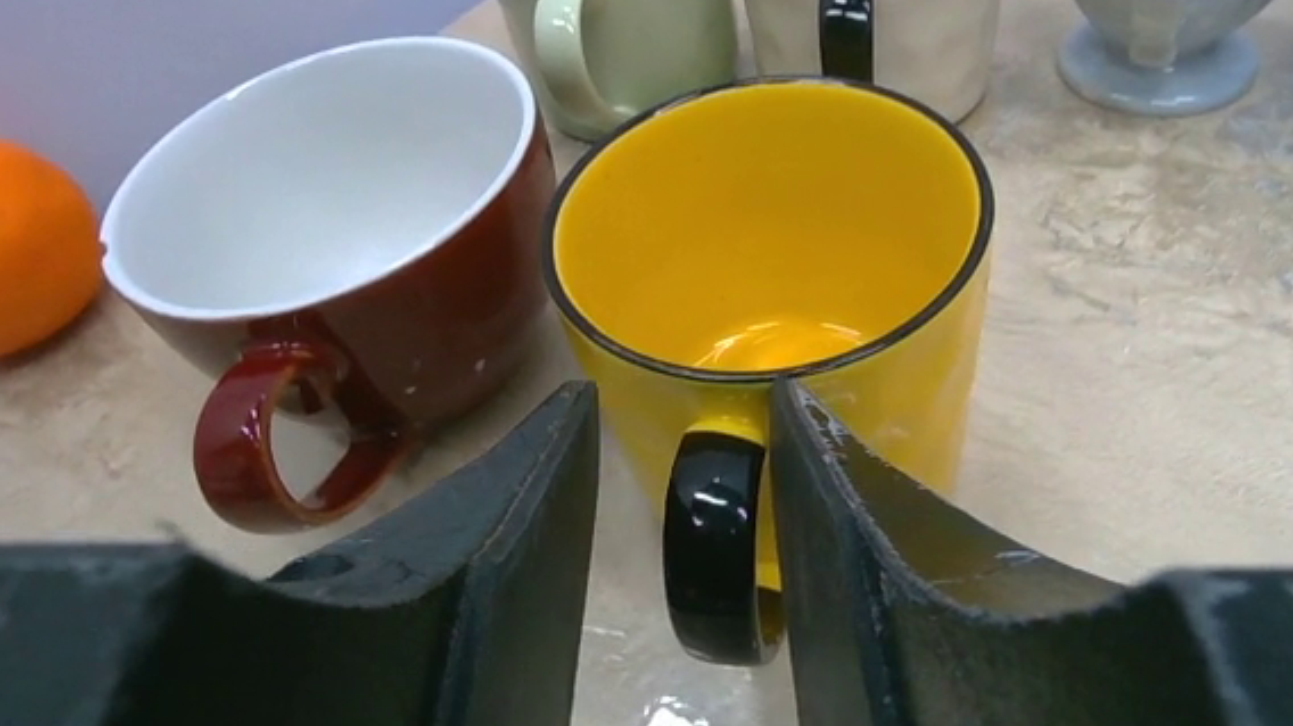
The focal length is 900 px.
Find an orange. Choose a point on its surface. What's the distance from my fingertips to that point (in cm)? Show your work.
Where the fingertips would meet: pixel (678, 401), depth ≈ 14.9 cm
Orange: pixel (10, 249), depth ≈ 28.8 cm
Forward = object depth - fingertip depth = 28.8 - 14.9 = 13.9 cm
Right of the fingertips ≈ -21.9 cm
Down from the fingertips ≈ -3.2 cm
Distance = √(forward² + right² + down²) = √(13.9² + (-21.9)² + (-3.2)²) = 26.1 cm
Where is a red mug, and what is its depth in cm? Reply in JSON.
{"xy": [326, 235], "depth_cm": 26.7}
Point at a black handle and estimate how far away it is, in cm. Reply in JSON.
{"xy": [711, 547], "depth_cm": 13.8}
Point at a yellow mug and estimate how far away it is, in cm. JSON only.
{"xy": [759, 258], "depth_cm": 22.9}
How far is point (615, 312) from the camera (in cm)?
20.3
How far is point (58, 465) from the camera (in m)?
0.279
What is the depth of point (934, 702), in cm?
5.5
